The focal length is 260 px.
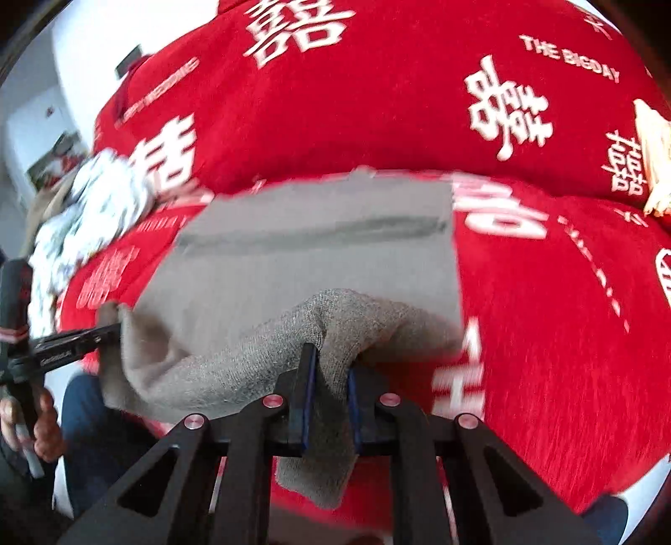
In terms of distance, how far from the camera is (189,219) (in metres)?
0.574

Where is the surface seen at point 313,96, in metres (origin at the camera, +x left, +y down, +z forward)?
(0.031, -0.370, 0.402)

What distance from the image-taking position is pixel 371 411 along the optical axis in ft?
0.243

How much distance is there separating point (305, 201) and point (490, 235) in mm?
284

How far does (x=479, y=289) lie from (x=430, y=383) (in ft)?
0.344

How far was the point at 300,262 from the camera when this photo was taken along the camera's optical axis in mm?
282

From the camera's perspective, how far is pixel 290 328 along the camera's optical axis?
12.8cm

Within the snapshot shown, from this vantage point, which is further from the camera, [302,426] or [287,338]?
[287,338]

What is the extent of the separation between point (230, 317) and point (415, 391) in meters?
0.189

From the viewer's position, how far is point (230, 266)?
0.311m

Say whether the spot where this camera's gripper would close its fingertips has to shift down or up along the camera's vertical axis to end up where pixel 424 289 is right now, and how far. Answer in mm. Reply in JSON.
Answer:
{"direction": "up", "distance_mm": 34}

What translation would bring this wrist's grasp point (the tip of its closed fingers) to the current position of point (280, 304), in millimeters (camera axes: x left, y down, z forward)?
(48, -20, 118)

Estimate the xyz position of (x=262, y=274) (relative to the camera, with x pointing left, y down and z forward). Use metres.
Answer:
(0.075, -0.014, 0.285)

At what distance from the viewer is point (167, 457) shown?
0.050 m

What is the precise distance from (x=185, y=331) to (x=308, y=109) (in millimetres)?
446

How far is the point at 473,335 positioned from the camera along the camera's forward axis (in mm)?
184

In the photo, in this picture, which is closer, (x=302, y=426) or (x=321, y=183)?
(x=302, y=426)

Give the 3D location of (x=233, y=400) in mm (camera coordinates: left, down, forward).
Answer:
(59, 71, 141)

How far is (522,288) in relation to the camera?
20.1 centimetres

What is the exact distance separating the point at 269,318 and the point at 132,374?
0.145 metres

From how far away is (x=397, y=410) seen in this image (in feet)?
0.231

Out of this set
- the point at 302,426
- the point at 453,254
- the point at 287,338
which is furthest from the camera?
the point at 453,254

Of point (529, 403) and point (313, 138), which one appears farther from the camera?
point (313, 138)

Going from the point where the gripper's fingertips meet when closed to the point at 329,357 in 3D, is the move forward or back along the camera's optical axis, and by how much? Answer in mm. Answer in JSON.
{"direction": "back", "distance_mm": 25}

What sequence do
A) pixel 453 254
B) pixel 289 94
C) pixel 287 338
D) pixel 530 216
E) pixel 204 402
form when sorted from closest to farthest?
1. pixel 287 338
2. pixel 204 402
3. pixel 453 254
4. pixel 530 216
5. pixel 289 94

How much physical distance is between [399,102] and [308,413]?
488 millimetres

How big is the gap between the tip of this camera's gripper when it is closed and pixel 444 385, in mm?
97
